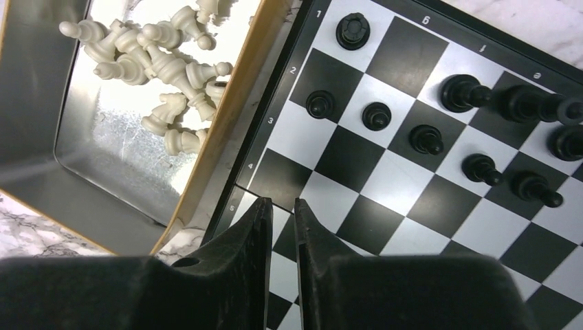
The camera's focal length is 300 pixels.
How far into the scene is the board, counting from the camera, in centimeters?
18.0
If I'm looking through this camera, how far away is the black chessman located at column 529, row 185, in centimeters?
16.1
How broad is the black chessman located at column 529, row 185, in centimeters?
1.5
